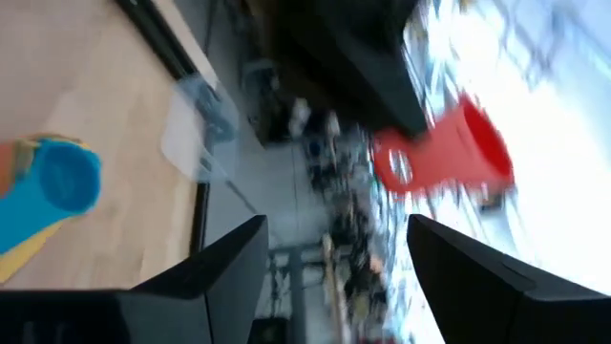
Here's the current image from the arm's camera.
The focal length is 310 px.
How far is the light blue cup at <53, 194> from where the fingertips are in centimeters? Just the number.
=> 27.0
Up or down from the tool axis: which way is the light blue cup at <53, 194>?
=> down
